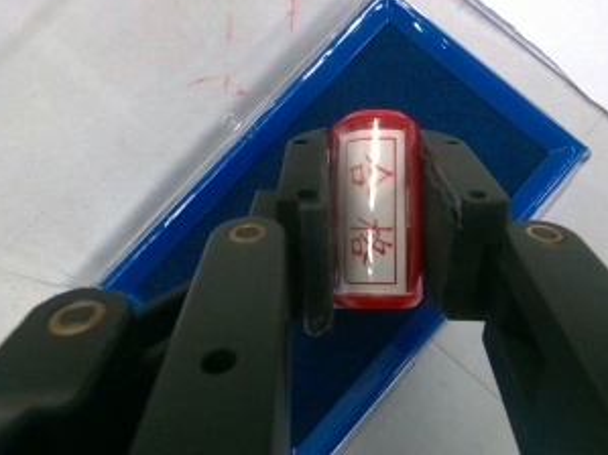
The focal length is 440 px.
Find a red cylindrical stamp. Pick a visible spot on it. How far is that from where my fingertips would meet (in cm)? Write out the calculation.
Where the fingertips would meet: at (361, 192), depth ~ 10.8 cm
Red cylindrical stamp: at (373, 141), depth ~ 10.5 cm
Forward = object depth - fingertip depth = 10.5 - 10.8 = -0.3 cm
Right of the fingertips ~ 0.3 cm
Down from the fingertips ~ -1.2 cm
Straight-line distance = sqrt(forward**2 + right**2 + down**2) = sqrt((-0.3)**2 + 0.3**2 + (-1.2)**2) = 1.3 cm
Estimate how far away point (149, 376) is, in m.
0.066
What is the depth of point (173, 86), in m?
0.156
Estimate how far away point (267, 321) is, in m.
0.060
